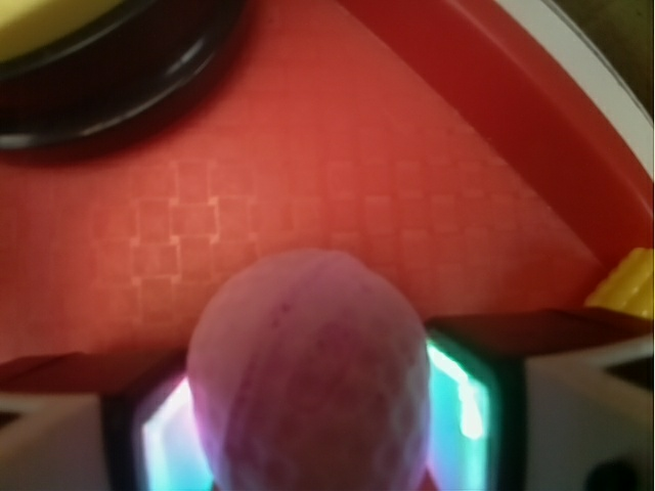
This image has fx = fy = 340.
point 141,224 camera range:
7 cm.
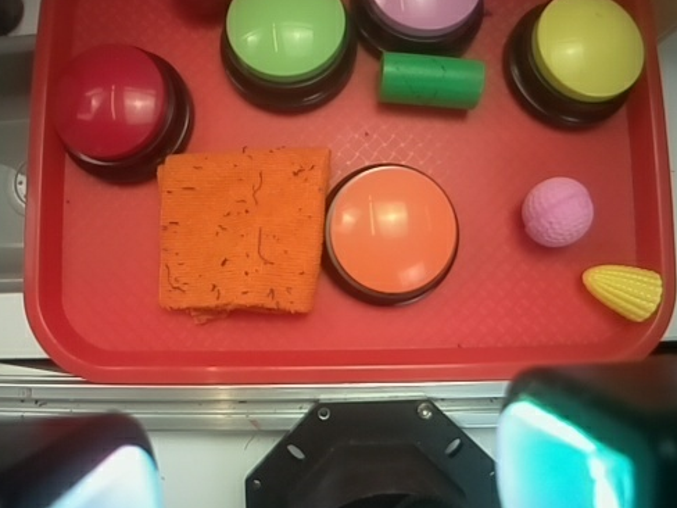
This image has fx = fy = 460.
point 133,133 camera range:
27 cm.
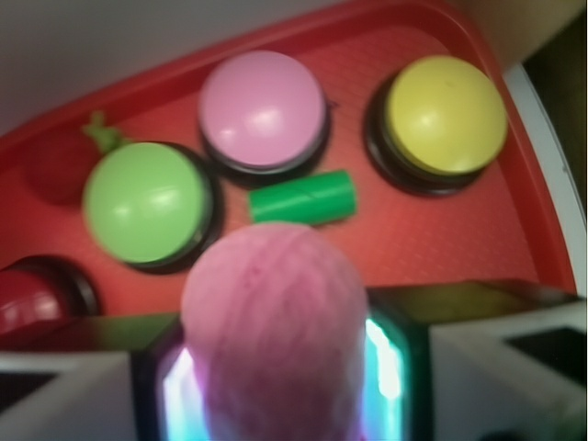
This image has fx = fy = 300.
point 282,214 camera range:
18 cm.
